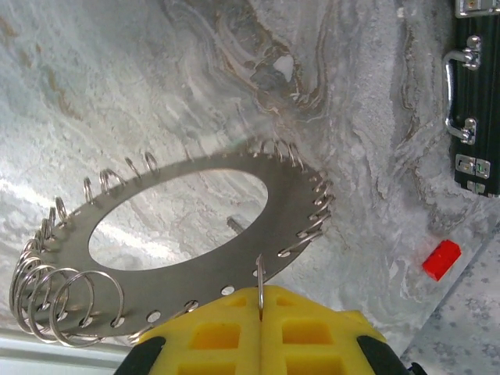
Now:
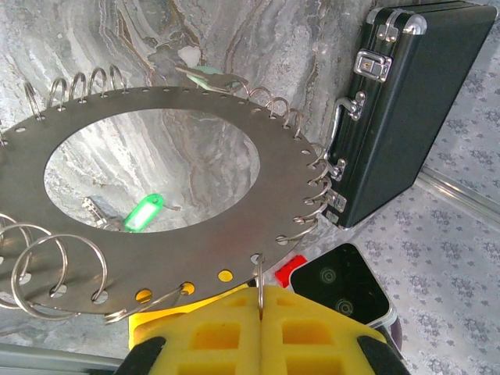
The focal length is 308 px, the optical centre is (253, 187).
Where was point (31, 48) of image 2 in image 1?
[167, 103]
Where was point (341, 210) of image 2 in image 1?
[486, 176]
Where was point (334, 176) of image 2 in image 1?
[465, 139]
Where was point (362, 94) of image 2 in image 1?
[475, 38]
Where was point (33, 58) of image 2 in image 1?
[169, 110]
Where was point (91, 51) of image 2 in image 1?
[207, 90]
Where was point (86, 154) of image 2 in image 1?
[220, 178]
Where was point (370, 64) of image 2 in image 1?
[476, 1]
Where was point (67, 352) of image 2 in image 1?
hidden
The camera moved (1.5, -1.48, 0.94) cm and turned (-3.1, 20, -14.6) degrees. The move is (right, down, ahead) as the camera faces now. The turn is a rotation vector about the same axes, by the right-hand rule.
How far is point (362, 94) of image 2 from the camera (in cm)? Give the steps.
Same point in image 1: (475, 38)
Lens distortion: small
Corrected for the turn = (475, 38) rotated by (3.1, -20, 14.6) degrees = (369, 85)
Parallax in y = 85 − 94 = -9 px, too small to triangulate
Depth by eye ≈ 35.6 cm
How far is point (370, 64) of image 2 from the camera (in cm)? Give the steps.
Same point in image 1: (476, 1)
Lens distortion: small
Corrected for the turn = (476, 1) rotated by (3.1, -20, 14.6) degrees = (378, 55)
Parallax in y = 55 − 64 = -9 px, too small to triangulate
Depth by eye ≈ 33.2 cm
